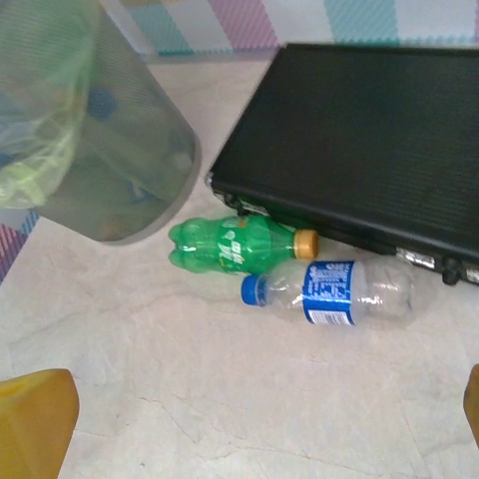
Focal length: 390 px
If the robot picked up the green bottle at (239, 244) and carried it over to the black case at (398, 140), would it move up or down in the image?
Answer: up
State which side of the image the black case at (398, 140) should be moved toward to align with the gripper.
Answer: left
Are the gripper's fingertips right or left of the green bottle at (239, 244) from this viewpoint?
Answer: right
